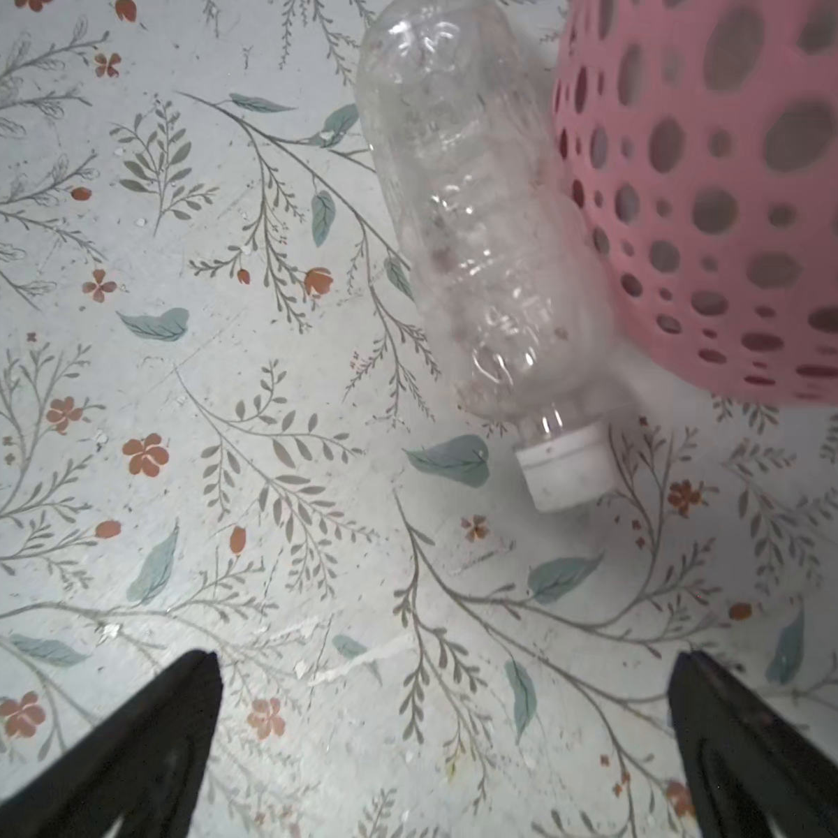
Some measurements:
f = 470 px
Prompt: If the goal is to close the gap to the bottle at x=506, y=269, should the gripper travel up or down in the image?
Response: up

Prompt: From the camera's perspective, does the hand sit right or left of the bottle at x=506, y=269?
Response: left

